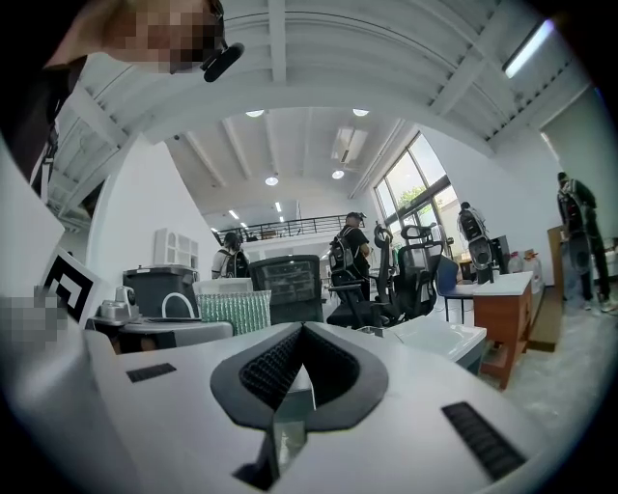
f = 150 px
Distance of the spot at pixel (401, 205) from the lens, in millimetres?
The camera is 4756 millimetres from the spot at pixel (401, 205).
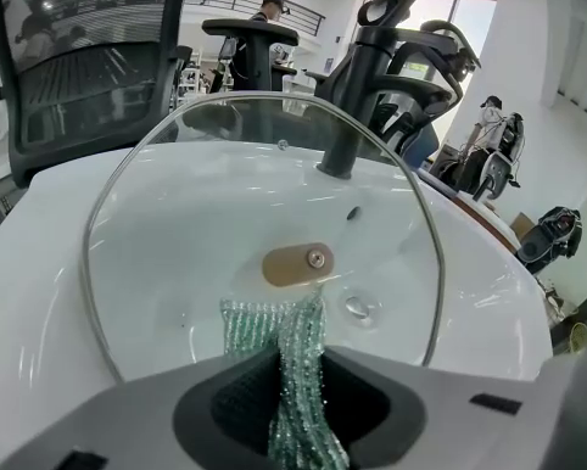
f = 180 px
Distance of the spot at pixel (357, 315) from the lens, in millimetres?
The camera is 227 millimetres from the spot at pixel (357, 315).
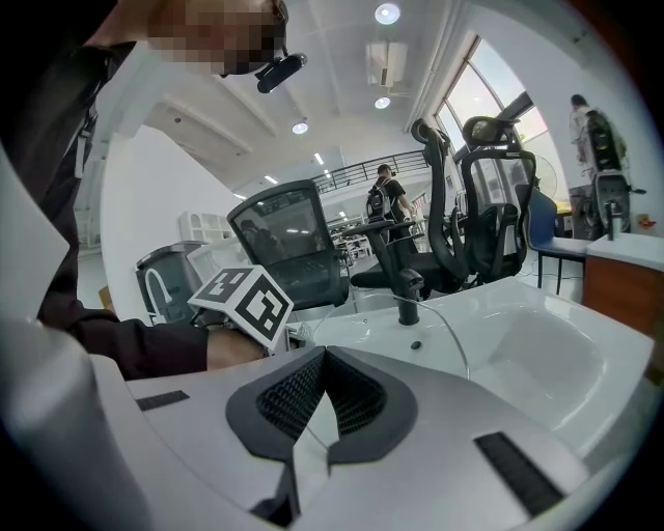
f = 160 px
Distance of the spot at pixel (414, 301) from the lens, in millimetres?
The camera is 296 millimetres from the spot at pixel (414, 301).
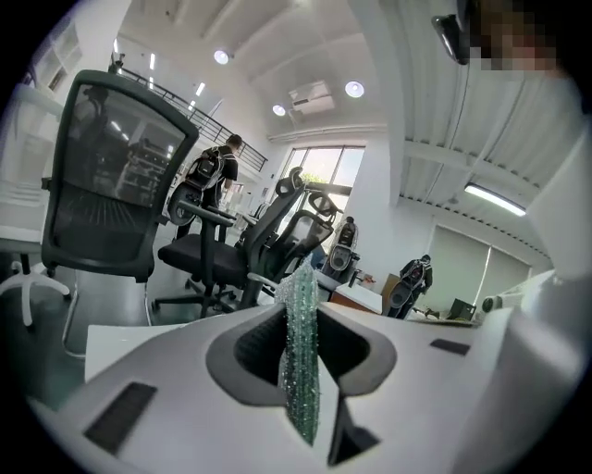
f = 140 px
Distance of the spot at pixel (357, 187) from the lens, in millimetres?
The camera is 3748 millimetres from the spot at pixel (357, 187).
